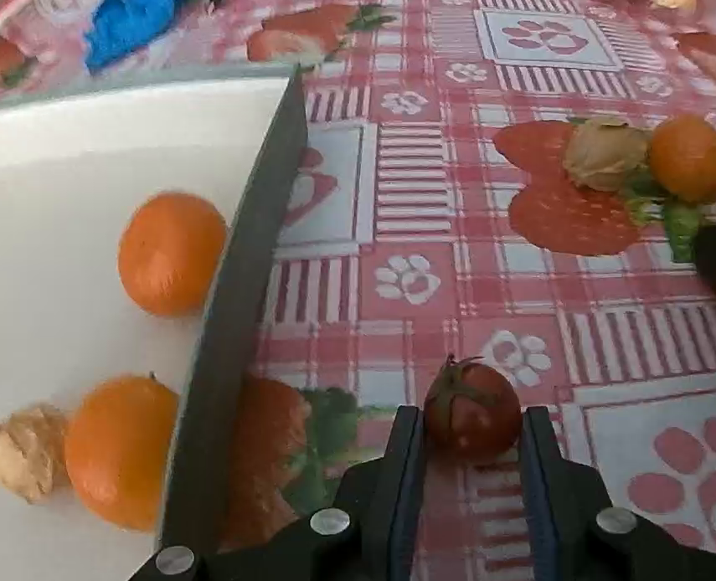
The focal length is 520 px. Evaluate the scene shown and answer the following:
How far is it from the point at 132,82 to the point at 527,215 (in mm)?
169

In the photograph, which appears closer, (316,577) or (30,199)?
(316,577)

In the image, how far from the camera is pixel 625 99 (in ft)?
0.680

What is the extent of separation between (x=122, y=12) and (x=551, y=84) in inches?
11.52

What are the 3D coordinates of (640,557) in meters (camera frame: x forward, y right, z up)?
(0.058, 0.038, -0.039)

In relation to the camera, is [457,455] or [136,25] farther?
[136,25]

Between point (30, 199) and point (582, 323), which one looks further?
point (30, 199)

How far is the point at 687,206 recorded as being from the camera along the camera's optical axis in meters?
0.164

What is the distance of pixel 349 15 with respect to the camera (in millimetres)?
271

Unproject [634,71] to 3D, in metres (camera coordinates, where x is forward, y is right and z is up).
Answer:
(0.223, 0.139, 0.117)

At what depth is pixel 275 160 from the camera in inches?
6.29

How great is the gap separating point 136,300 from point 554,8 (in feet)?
0.939

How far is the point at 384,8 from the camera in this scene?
0.273 meters

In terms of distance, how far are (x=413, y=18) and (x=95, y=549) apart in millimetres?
284

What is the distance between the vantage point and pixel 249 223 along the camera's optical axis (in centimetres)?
13.9

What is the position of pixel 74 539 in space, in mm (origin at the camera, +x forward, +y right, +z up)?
(114, -82, -65)

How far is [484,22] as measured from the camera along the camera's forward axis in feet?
0.846

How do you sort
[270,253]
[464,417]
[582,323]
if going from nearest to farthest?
1. [464,417]
2. [582,323]
3. [270,253]

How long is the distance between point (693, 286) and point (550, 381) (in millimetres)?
64

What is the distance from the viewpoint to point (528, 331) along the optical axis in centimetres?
14.2

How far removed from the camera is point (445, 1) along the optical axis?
27.6 centimetres

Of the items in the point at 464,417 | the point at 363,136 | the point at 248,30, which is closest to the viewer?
the point at 464,417

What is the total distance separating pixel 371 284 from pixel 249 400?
0.050m
